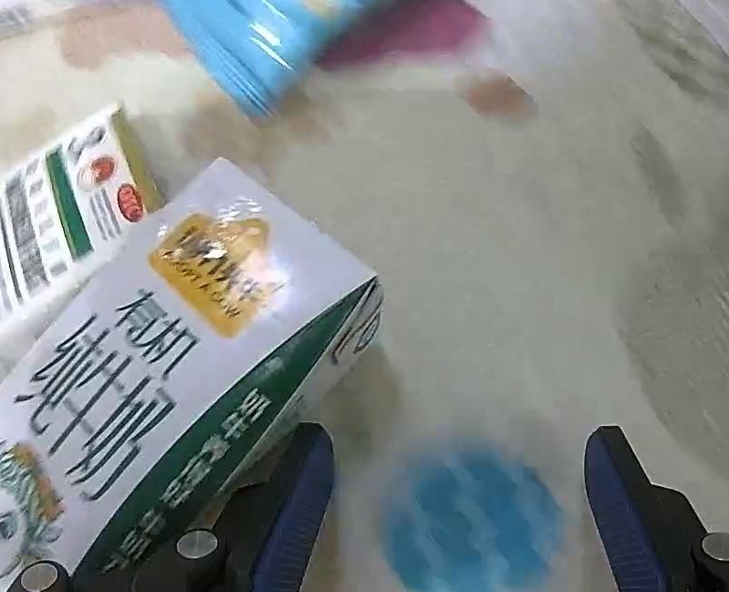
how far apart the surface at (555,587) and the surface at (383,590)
Approx. 4.0 centimeters
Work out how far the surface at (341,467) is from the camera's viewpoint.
Approx. 12.6 centimeters
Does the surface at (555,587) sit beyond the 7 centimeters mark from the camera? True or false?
True
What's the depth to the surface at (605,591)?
Approx. 11.1 centimeters
